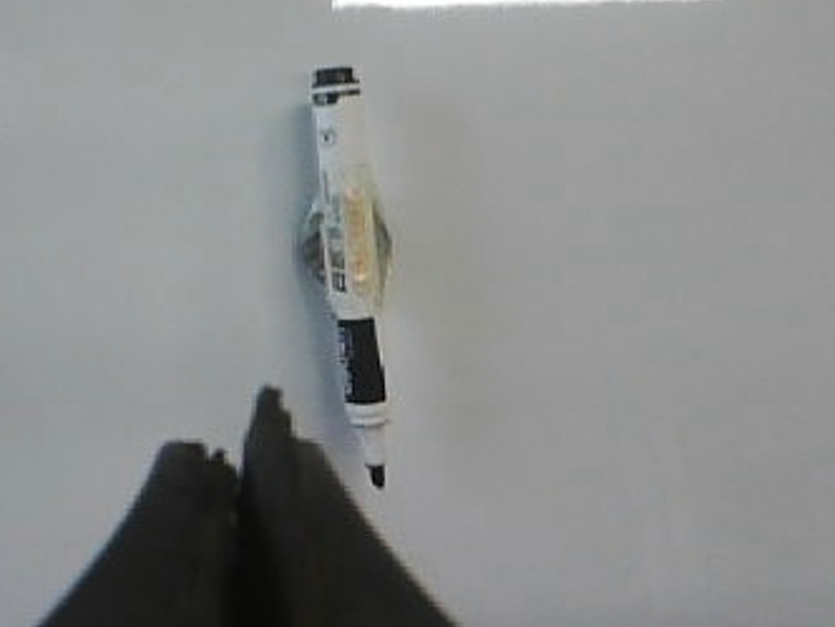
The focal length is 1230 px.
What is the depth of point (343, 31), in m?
0.395
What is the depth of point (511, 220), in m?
0.404
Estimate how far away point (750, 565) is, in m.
0.424
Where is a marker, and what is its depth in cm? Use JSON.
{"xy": [348, 202], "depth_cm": 38.2}
